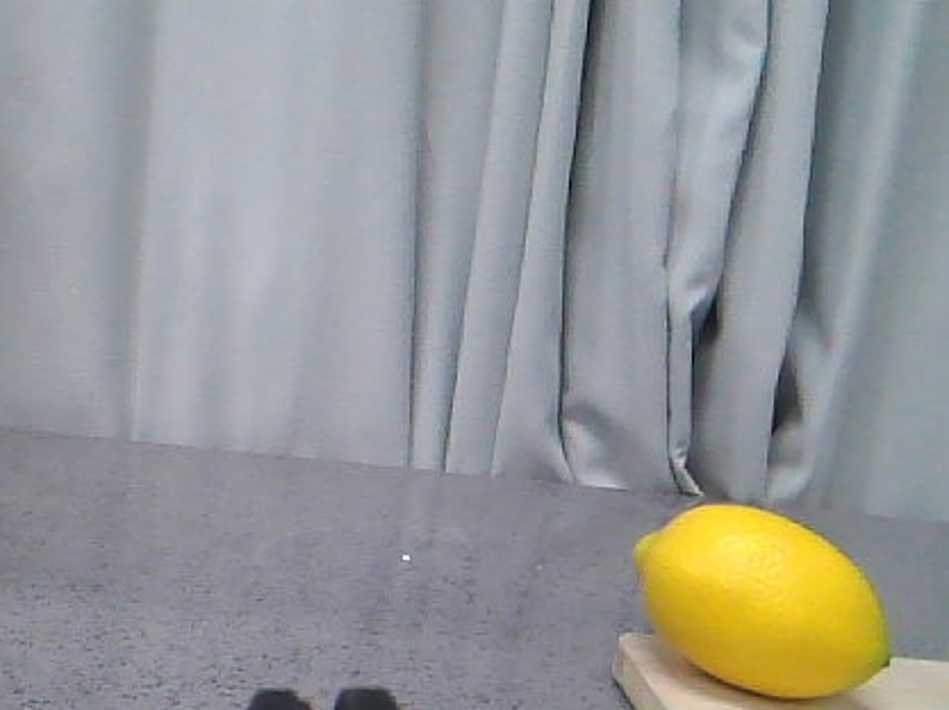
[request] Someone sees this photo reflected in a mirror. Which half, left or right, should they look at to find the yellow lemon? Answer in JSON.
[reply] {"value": "left"}
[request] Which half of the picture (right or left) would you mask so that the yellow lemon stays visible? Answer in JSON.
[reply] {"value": "left"}
